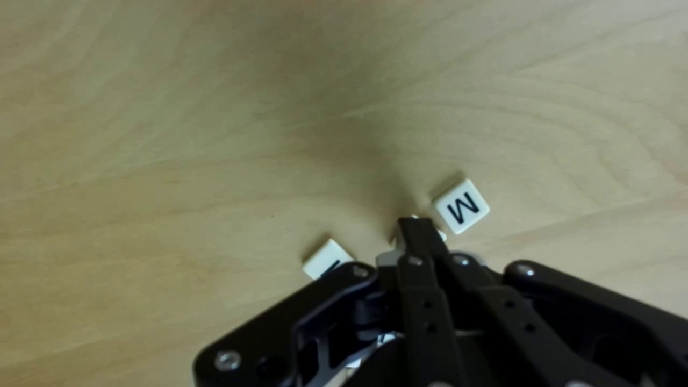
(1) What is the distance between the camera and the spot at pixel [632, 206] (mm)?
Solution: 183
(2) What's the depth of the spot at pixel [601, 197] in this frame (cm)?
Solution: 18.1
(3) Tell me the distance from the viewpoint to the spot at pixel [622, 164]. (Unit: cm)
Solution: 17.7
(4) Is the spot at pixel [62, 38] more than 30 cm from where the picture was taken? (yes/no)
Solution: no
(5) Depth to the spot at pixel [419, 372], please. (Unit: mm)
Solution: 73
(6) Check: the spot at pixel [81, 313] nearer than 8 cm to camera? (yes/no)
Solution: no
